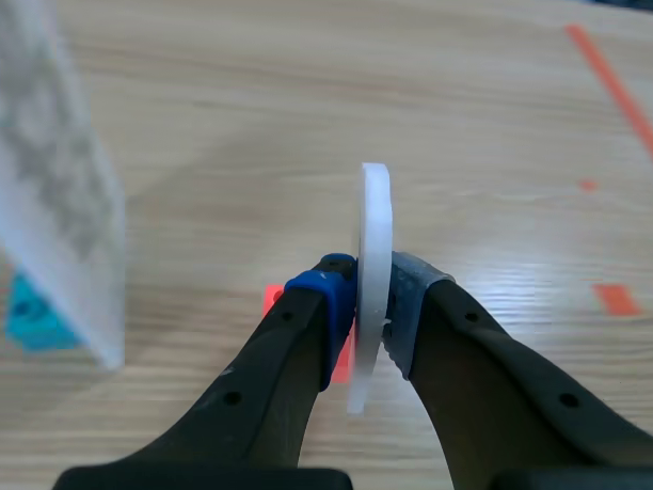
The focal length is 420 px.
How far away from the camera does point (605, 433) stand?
0.067m

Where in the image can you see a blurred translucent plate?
[52, 172]

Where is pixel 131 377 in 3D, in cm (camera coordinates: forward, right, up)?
(16.9, -7.9, -5.4)

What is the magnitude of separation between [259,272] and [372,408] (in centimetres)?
8.2

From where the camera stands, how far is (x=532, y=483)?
5.2 cm

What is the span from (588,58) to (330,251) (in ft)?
1.142

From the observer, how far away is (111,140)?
0.240 meters

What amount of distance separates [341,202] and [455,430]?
0.153 m

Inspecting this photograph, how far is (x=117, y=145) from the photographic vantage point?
9.40 inches

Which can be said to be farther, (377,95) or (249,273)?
(377,95)

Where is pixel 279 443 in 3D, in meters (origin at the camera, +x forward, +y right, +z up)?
(0.084, -0.010, -0.040)

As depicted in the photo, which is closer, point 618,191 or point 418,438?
point 418,438

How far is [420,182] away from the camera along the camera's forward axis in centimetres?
25.8

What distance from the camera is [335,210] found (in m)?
0.235

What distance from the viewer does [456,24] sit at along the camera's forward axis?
386 mm

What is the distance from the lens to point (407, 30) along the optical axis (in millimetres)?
363

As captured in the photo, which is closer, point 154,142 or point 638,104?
point 154,142

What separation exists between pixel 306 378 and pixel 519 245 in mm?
180
